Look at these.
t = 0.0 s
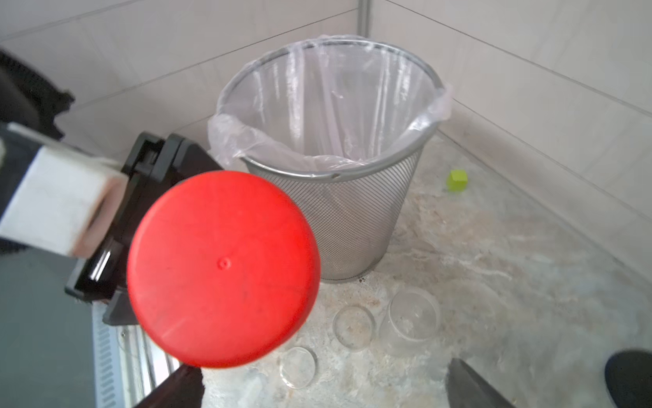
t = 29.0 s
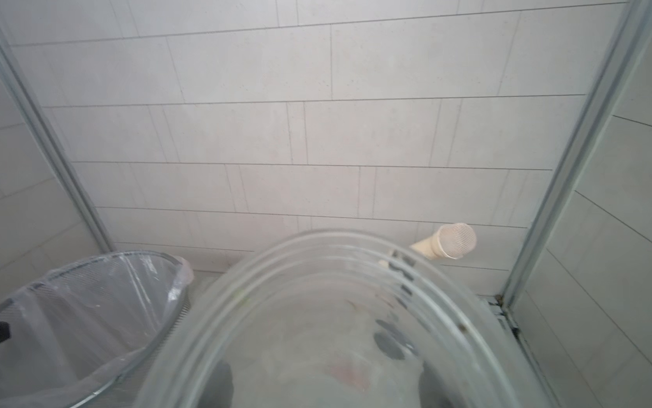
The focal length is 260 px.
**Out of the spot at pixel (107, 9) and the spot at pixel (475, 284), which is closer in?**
the spot at pixel (107, 9)

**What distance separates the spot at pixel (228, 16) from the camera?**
about 509 mm

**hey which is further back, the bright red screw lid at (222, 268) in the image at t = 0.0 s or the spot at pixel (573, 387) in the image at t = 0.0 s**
the spot at pixel (573, 387) in the image at t = 0.0 s

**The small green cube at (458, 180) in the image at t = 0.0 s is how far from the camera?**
about 563 mm

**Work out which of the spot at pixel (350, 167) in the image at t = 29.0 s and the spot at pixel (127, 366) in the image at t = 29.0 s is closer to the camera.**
the spot at pixel (127, 366) in the image at t = 29.0 s

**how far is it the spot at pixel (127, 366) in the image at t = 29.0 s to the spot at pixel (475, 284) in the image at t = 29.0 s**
about 740 mm

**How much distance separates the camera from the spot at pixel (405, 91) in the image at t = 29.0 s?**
about 539 mm

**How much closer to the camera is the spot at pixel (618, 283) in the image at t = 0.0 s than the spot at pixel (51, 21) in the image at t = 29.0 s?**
99 mm

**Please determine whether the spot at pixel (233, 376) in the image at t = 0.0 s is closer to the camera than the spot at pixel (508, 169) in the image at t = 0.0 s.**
yes

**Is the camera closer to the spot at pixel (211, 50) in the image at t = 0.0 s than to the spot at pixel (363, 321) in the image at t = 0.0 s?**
no

